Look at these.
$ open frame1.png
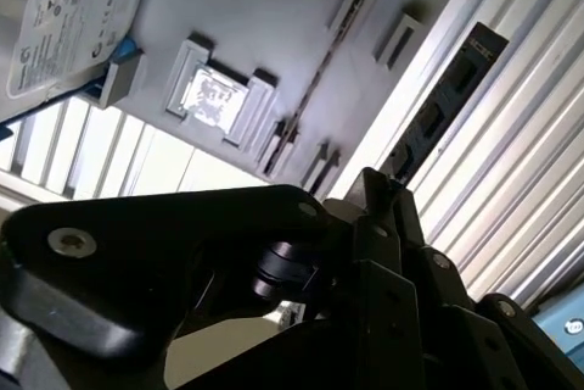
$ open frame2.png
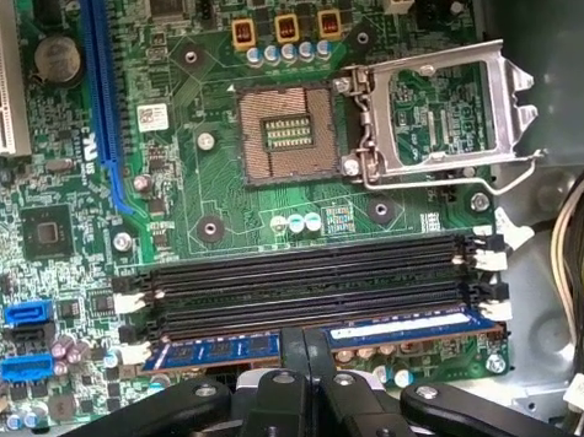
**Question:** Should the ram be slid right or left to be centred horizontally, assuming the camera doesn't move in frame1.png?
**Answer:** left

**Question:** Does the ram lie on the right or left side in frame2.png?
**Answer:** right

